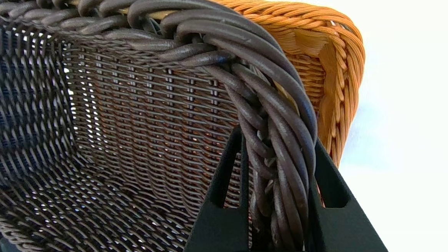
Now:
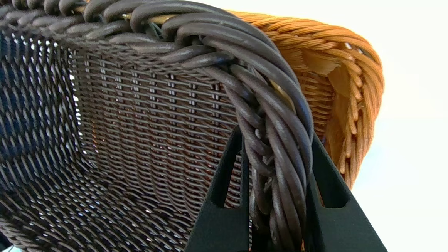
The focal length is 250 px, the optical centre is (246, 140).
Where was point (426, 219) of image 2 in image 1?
[408, 188]
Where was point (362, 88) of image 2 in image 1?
[346, 59]
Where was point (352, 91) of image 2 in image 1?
[338, 61]
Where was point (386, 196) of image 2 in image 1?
[373, 169]
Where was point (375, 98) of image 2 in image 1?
[358, 67]
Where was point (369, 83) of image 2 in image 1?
[352, 54]
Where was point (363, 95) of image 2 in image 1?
[348, 66]
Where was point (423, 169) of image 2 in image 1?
[406, 142]
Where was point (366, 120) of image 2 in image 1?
[351, 88]
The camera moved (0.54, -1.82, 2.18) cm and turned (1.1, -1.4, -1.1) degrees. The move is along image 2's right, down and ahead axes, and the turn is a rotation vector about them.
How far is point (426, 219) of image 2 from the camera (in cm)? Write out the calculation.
Match in image 1: (408, 188)
Lens distortion: small
Corrected for the turn = (408, 188) rotated by (-1.1, 1.4, 1.1) degrees = (416, 197)
Disparity in y = 197 - 219 = -22 px
Pixels from centre = 197 - 140 = 57 px
Depth = (focal length × move down - pixels from centre × move ahead) / disparity = (250 × (-1.82) - 57 × 2.18) / (-22) = (-455 - 124.26) / (-22) = -579.26 / (-22) = 26.3 cm
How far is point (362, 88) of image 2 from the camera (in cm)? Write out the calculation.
Match in image 1: (346, 59)
Lens distortion: small
Corrected for the turn = (346, 59) rotated by (-1.1, 1.4, 1.1) degrees = (354, 65)
Disparity in y = 65 - 88 = -23 px
Pixels from centre = 65 - 140 = -75 px
Depth = (focal length × move down - pixels from centre × move ahead) / disparity = (250 × (-1.82) - (-75) × 2.18) / (-23) = (-455 - (-163.5)) / (-23) = -291.5 / (-23) = 12.7 cm
